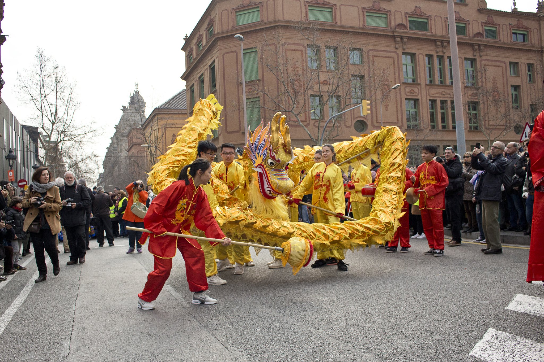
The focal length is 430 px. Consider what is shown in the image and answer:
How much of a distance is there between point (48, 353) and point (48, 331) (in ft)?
2.19

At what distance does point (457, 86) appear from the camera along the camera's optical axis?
37.7ft

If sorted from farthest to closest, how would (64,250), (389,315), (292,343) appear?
(64,250) > (389,315) > (292,343)

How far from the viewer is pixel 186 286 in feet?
19.4

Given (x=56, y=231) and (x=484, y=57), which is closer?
(x=56, y=231)

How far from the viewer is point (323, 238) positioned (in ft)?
18.9

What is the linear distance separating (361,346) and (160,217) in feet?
8.08

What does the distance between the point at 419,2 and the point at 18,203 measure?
32.3 meters

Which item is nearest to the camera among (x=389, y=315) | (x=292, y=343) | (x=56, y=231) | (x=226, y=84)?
(x=292, y=343)

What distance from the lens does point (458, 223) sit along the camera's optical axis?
8.66 meters

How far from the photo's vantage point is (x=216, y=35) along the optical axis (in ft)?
98.2

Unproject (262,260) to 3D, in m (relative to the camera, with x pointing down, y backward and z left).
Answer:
(1.47, -7.89, 0.17)

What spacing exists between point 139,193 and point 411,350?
25.8 feet

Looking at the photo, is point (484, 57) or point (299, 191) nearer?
point (299, 191)

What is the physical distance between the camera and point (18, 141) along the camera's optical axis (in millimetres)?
38000

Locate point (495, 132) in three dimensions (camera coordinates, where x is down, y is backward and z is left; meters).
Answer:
(-3.71, -32.88, -17.13)

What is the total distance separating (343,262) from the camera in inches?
259

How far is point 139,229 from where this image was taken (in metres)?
4.57

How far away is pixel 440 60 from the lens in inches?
1319

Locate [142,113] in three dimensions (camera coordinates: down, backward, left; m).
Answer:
(-5.68, -35.91, 10.83)

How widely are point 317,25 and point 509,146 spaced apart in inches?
803

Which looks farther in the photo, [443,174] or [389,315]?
[443,174]

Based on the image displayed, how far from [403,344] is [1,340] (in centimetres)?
353
